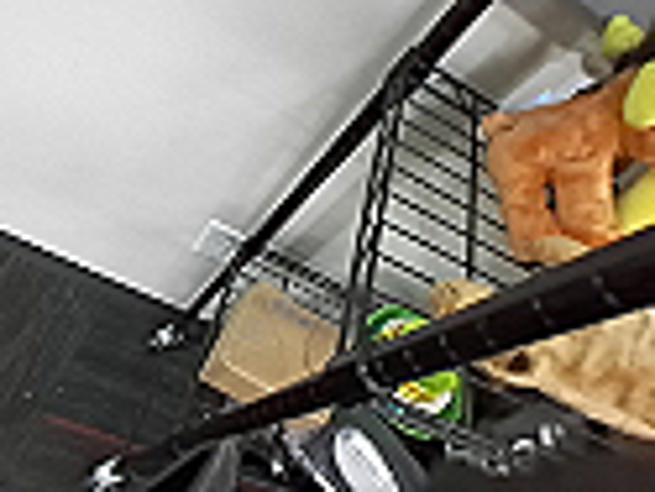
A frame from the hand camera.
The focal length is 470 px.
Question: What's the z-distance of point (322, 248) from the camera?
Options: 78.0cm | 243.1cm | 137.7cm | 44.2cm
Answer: 78.0cm

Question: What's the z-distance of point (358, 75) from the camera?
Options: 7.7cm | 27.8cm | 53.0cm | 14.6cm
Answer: 53.0cm

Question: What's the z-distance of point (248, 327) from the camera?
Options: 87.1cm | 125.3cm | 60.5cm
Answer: 60.5cm

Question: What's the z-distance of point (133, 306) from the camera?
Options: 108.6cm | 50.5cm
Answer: 108.6cm

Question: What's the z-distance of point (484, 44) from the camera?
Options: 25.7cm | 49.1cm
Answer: 49.1cm

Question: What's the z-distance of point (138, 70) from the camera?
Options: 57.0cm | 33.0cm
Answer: 57.0cm

